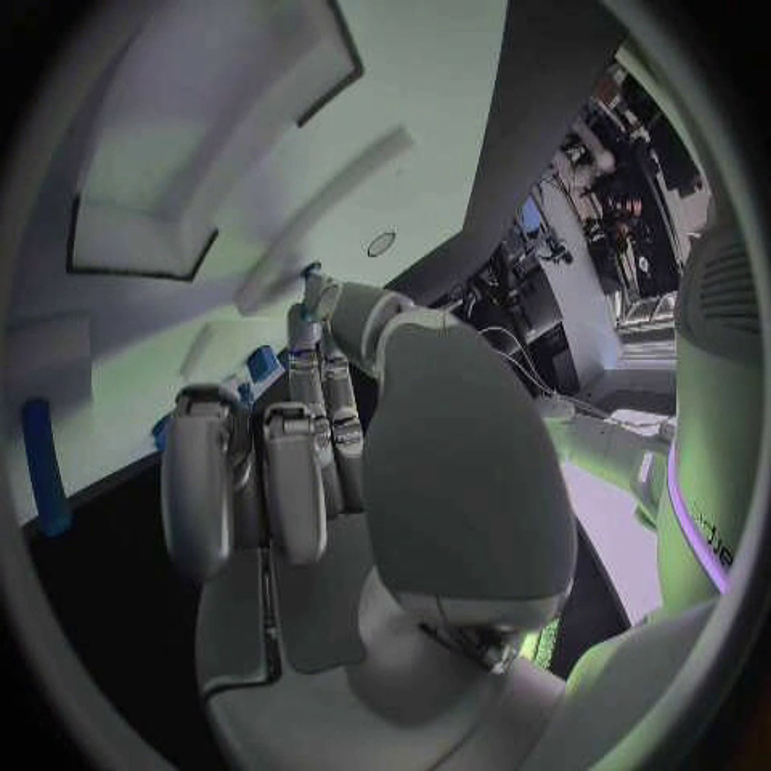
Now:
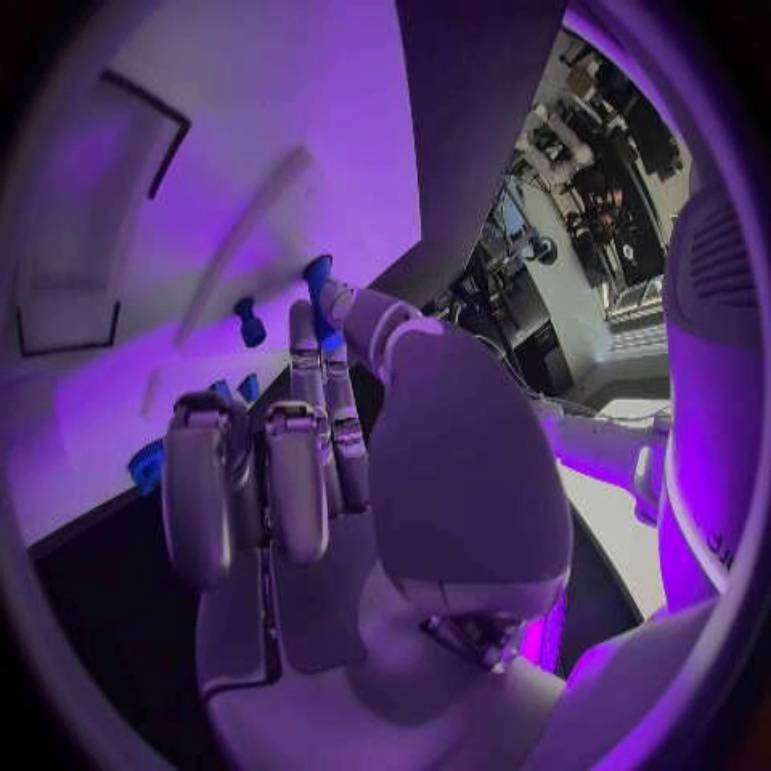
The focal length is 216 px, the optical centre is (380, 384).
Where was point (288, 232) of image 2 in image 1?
[370, 204]
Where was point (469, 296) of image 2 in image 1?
[488, 289]
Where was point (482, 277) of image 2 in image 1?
[502, 271]
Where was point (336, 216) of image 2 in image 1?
[408, 197]
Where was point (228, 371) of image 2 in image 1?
[274, 336]
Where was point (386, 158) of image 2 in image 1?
[458, 154]
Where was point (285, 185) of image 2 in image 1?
[381, 159]
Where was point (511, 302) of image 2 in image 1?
[525, 300]
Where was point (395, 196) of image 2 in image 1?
[454, 188]
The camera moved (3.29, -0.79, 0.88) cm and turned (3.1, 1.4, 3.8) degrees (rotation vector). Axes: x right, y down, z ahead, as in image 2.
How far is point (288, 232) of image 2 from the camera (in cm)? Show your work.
In image 1: (370, 204)
Lens distortion: too large to triangulate
Estimated depth: about 9.0 cm
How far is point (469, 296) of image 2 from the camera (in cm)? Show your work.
In image 1: (488, 289)
Lens distortion: too large to triangulate
Estimated depth: about 57.9 cm
